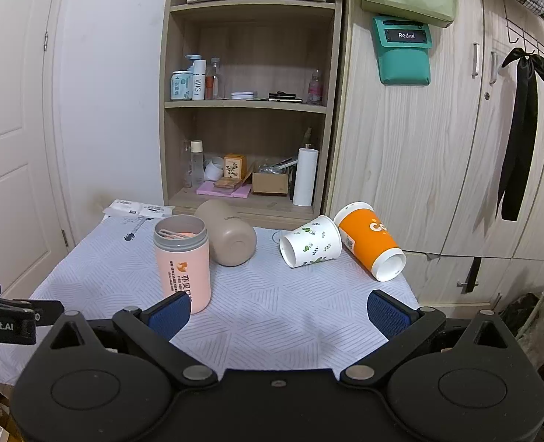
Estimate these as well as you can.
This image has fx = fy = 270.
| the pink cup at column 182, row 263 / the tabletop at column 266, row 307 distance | 0.130 m. |
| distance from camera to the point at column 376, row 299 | 0.121 m. |
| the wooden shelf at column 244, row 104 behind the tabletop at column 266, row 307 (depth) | 0.346 m. |
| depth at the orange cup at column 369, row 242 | 0.415 m. |
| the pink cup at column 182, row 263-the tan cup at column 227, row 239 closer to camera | The pink cup. |
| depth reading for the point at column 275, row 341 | 0.295 m. |
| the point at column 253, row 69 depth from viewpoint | 0.878 m. |
